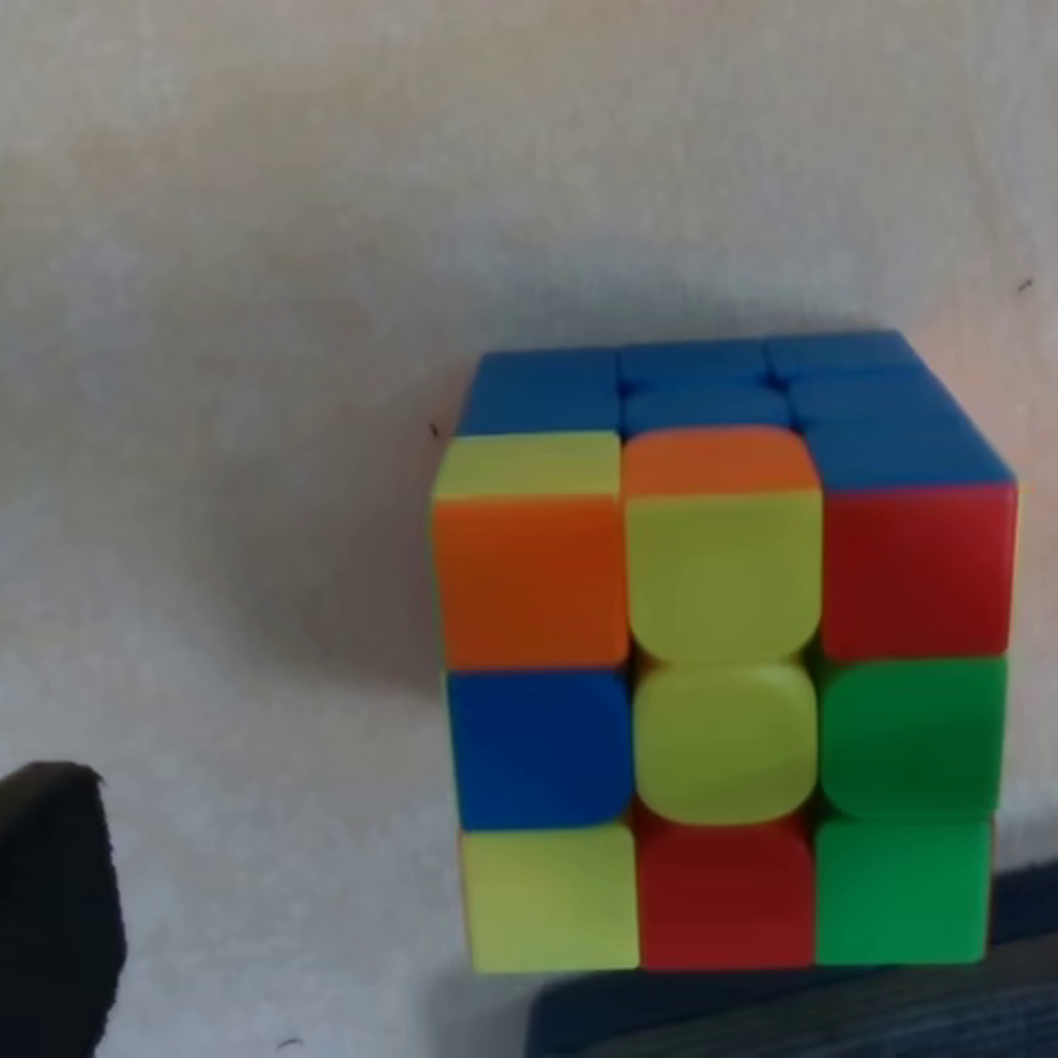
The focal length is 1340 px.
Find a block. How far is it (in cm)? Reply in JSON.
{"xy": [541, 739], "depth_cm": 13.0}
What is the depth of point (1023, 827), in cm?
20.4
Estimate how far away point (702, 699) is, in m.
0.13
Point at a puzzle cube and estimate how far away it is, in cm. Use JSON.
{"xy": [776, 516], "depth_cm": 12.1}
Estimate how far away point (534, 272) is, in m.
0.17
